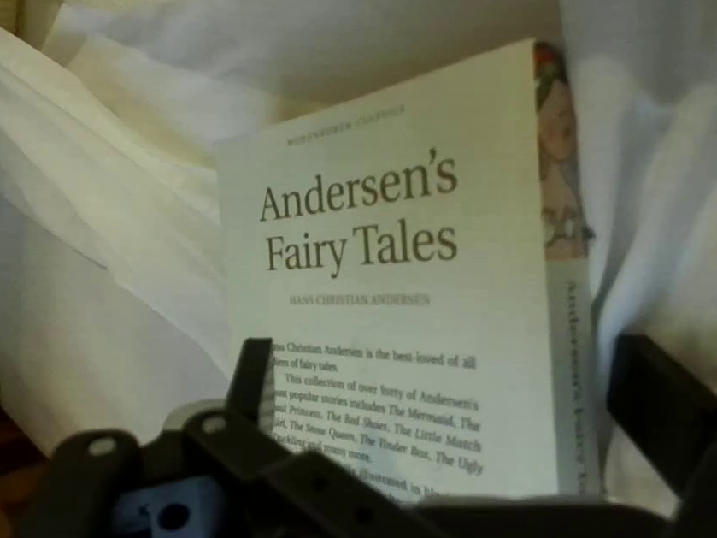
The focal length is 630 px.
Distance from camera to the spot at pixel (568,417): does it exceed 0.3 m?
nope
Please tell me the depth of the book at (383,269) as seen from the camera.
The depth is 0.178 m.
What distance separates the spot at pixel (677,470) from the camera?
Depth: 0.132 m.
